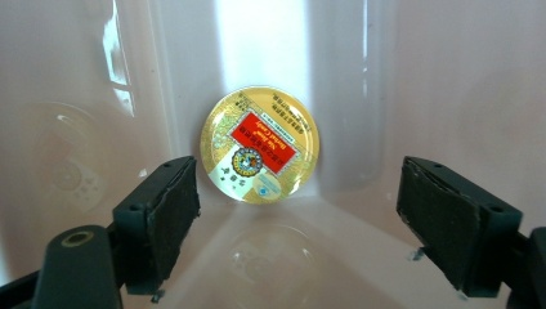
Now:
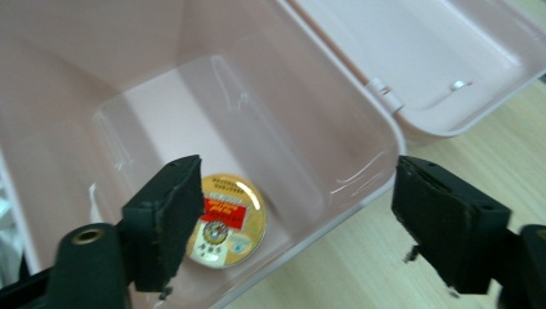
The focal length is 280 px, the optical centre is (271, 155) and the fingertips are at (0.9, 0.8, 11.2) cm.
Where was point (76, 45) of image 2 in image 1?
out of view
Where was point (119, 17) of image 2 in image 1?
out of view
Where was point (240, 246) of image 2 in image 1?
[266, 190]
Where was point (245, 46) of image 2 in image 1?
out of view
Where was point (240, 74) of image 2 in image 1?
out of view
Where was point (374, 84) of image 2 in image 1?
out of view
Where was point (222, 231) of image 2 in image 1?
[255, 164]
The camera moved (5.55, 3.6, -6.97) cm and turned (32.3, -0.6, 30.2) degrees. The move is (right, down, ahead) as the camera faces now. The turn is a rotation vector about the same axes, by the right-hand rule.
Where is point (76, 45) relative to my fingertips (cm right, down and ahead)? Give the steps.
Match in image 1: out of view, so can't triangulate
Depth ≈ 20.8 cm
Right of the camera ≈ -14.7 cm
Down from the camera ≈ -8.2 cm
Offset = (right, down, depth) - fingertips = (-14.7, -8.2, 20.8) - (0.9, 0.8, 11.2) = (-15.6, -9.0, 9.6) cm
Between the fingers? no
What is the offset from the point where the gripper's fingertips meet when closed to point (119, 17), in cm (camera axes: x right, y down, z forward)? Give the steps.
Match in image 1: out of view, so can't triangulate
Depth ≈ 21.0 cm
Right of the camera ≈ -11.6 cm
Down from the camera ≈ -10.4 cm
Offset = (right, down, depth) - fingertips = (-11.6, -10.4, 21.0) - (0.9, 0.8, 11.2) = (-12.5, -11.2, 9.8) cm
Between the fingers? no
